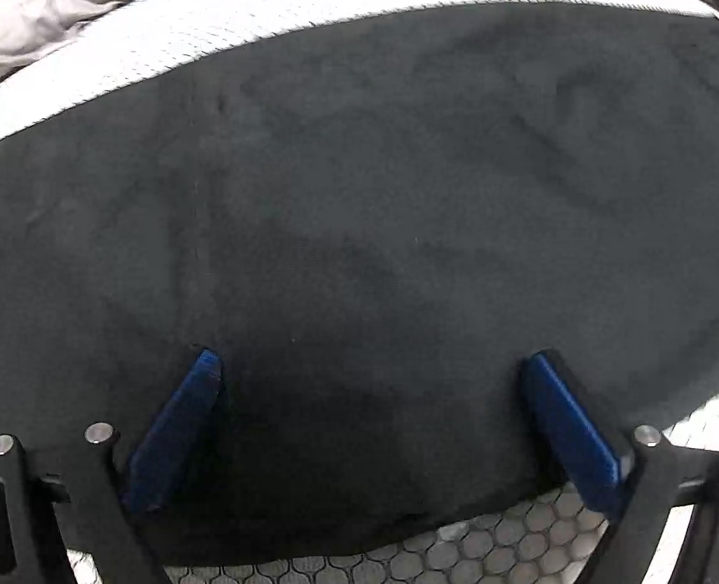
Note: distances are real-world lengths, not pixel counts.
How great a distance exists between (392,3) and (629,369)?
284 mm

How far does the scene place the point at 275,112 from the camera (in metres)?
0.16

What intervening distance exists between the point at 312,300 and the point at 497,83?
0.14 meters

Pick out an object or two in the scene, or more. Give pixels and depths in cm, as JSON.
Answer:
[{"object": "black pants", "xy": [383, 198], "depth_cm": 14.0}]

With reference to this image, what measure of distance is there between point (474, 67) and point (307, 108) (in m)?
0.09

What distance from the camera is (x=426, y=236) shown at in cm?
13.2

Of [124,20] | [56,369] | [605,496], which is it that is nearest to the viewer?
[605,496]

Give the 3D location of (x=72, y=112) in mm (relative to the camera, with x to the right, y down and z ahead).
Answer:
(-188, -108, 182)

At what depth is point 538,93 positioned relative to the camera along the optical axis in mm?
160

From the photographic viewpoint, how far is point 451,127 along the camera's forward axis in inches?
6.06

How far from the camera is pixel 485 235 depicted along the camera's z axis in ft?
0.43

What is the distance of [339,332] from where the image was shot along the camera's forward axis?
0.403 ft

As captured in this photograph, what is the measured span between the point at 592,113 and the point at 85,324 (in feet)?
0.81

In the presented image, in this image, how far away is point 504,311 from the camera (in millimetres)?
121

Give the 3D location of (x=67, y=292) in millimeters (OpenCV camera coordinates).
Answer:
(-122, 4, 131)

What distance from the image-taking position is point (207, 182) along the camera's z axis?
0.15m

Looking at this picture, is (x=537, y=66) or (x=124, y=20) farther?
(x=124, y=20)

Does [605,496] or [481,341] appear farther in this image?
[481,341]
